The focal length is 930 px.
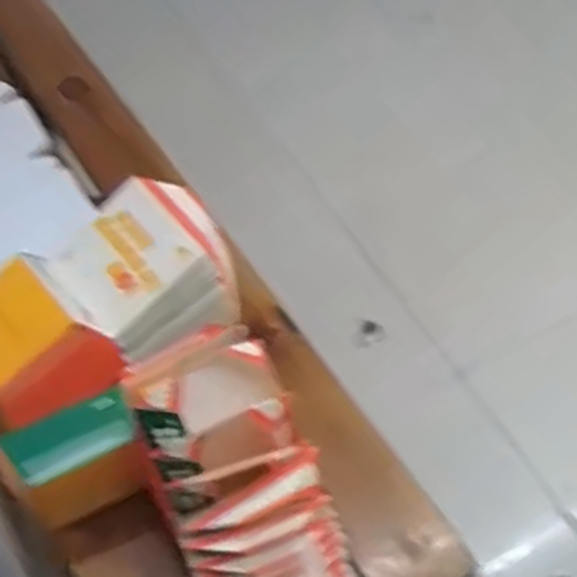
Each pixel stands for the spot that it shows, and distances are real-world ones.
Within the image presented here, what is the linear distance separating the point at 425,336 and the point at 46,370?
817mm

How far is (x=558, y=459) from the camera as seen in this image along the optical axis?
1304 millimetres

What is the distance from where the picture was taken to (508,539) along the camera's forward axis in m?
1.25

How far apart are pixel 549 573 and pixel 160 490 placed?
30.13 inches

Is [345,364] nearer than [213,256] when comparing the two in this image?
No

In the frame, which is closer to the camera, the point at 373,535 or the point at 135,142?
the point at 373,535

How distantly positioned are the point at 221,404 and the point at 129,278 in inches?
7.89

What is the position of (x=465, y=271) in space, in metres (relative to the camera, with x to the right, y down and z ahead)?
(0.287, -0.028, 1.495)

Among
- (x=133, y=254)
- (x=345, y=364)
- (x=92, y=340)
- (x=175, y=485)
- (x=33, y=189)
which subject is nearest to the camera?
(x=175, y=485)

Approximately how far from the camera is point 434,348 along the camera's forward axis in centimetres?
143.4

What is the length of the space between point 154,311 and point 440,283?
30.40 inches

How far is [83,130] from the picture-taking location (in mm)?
1269

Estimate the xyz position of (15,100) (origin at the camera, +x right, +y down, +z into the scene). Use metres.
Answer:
(-0.315, -0.217, 1.112)

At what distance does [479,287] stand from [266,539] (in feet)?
3.02

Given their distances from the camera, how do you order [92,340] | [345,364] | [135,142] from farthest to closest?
[345,364] > [135,142] > [92,340]

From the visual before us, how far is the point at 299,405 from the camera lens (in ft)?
2.73

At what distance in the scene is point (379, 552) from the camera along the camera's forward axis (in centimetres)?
79.0

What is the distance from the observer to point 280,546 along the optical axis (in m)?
0.63

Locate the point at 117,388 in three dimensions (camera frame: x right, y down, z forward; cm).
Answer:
(-13.9, 8.2, 76.0)

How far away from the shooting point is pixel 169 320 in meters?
0.84

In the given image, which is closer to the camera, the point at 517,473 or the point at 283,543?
the point at 283,543

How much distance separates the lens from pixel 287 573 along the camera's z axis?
637mm

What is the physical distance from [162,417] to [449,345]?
2.707ft
